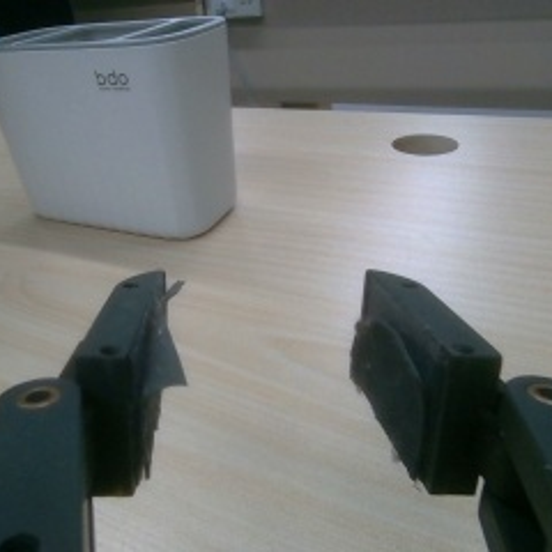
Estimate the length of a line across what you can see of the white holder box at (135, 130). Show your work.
Actual size ≈ 14.0 cm
Opposite edges: (8, 139), (231, 124)
Size in pixels = √((231 − 8)² + (139 − 124)²) = 224 px
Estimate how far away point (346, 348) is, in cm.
20.9
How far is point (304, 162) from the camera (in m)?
0.384
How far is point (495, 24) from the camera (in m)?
1.289
